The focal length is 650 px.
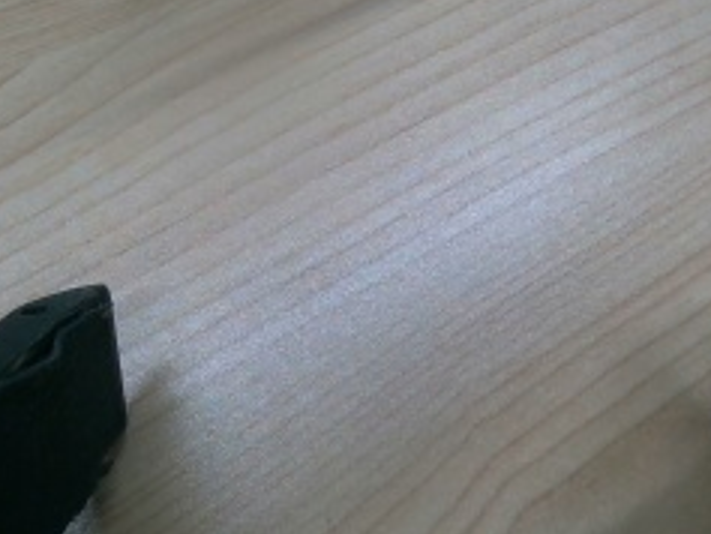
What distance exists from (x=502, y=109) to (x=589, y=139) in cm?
1.7

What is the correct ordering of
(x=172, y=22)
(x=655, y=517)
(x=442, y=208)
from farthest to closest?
(x=172, y=22), (x=442, y=208), (x=655, y=517)

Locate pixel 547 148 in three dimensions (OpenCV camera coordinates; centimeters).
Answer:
(3.6, -2.2, 12.2)

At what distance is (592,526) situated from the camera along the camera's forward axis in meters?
0.092

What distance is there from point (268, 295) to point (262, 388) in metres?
0.016

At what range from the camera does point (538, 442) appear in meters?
0.097

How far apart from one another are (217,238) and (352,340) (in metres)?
0.030

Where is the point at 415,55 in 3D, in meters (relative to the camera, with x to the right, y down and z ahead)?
(0.012, -0.043, 0.133)

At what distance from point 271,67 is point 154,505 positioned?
0.278ft

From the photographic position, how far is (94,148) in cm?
12.2

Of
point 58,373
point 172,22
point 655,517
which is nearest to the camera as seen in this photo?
point 58,373

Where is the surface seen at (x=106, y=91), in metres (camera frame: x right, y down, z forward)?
(-0.049, -0.035, 0.129)

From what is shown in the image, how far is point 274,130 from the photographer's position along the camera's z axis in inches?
4.89

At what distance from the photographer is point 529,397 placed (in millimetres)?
100

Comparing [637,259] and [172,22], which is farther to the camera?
[172,22]

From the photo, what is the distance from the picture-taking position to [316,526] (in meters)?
0.091

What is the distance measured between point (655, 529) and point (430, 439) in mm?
34

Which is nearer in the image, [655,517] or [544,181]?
[655,517]

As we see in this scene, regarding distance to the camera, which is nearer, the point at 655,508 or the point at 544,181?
the point at 655,508

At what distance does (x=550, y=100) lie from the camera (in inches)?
5.02

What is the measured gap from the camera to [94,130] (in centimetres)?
12.4

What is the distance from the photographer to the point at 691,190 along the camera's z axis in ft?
0.386

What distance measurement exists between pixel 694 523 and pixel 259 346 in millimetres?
69
